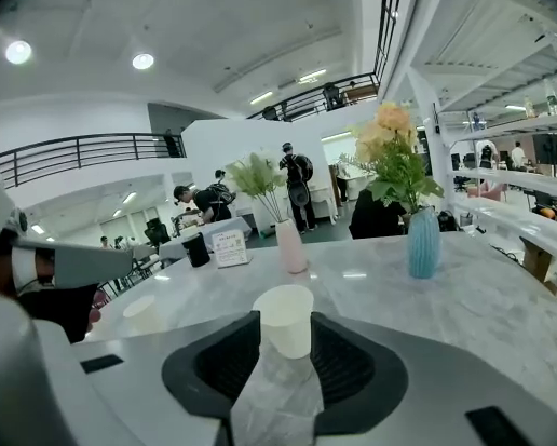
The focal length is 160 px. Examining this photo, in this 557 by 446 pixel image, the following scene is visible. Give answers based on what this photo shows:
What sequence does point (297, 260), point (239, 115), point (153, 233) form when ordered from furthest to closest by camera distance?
1. point (239, 115)
2. point (153, 233)
3. point (297, 260)

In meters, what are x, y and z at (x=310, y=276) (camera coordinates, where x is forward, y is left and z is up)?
(0.341, -0.070, -0.118)

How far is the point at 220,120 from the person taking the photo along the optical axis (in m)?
3.754

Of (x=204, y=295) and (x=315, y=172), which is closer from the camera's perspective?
(x=204, y=295)

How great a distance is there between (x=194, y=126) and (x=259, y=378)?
17.762 ft

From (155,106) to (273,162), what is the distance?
6172 millimetres

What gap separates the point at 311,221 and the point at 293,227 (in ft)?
9.396

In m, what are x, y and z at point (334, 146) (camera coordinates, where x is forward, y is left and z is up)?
(4.759, -1.729, 2.430)

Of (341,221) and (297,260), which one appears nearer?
(297,260)

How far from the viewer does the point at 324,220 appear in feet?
11.240

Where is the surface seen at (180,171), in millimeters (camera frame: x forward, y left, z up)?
(4299, 2846, 1545)

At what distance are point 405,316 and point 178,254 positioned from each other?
5.371 ft

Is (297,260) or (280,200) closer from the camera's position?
(297,260)

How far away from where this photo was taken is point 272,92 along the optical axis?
582.4 centimetres

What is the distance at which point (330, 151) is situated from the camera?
190.29 inches

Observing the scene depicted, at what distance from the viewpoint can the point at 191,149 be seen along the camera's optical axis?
166.73 inches

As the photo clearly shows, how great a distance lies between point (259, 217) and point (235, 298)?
347.7cm

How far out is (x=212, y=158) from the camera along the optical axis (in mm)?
4030

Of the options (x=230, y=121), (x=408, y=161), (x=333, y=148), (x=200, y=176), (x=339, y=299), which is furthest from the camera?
(x=333, y=148)

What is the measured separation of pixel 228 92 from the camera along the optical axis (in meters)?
5.485

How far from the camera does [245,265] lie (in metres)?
0.501

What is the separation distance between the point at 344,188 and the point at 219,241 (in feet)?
16.466

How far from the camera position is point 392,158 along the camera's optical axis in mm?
211
